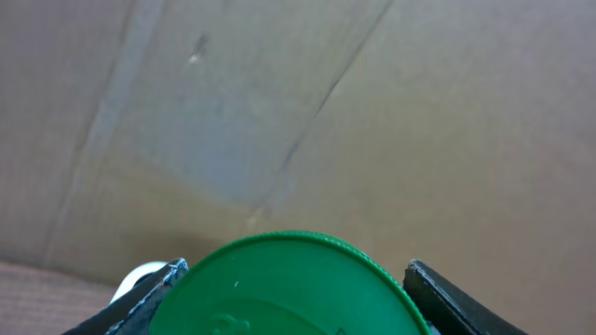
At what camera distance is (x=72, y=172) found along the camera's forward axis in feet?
0.77

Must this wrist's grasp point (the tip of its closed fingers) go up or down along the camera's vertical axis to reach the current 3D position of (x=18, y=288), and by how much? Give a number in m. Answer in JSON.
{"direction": "down", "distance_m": 0.063}

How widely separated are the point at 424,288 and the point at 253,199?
0.20 meters

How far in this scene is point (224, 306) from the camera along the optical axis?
6.9cm

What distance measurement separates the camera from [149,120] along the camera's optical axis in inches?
8.87

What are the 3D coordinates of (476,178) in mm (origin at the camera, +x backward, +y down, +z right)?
(-293, 12, 177)

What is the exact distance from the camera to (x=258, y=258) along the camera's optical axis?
0.232 feet

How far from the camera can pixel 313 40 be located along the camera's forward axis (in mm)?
217

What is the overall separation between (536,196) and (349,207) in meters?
0.20

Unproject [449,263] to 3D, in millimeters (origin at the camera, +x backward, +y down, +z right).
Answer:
(-342, 111, 175)

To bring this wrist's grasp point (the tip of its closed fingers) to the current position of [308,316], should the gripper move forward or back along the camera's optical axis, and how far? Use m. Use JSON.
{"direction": "back", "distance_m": 0.029}

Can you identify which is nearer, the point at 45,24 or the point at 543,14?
the point at 45,24

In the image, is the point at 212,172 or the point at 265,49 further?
the point at 212,172

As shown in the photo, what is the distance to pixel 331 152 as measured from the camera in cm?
26.0

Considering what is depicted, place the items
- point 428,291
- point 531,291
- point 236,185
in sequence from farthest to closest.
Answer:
point 531,291 → point 236,185 → point 428,291

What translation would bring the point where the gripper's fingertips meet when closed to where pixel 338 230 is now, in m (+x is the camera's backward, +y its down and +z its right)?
(-0.206, 0.029, 0.043)

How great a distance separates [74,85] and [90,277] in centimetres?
17.5

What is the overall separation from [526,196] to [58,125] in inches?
16.81

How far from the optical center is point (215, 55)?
0.695ft

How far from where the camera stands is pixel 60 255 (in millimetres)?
265

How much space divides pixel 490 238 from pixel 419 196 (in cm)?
11.3

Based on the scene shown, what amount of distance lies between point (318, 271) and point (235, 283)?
20mm

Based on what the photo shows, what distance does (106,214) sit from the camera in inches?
10.02

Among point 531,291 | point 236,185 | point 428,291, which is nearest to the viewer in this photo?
point 428,291

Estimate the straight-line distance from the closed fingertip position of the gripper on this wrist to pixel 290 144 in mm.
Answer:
166

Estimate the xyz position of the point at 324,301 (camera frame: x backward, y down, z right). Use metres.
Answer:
(-0.066, 0.030, 0.006)

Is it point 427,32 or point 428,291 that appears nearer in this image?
point 428,291
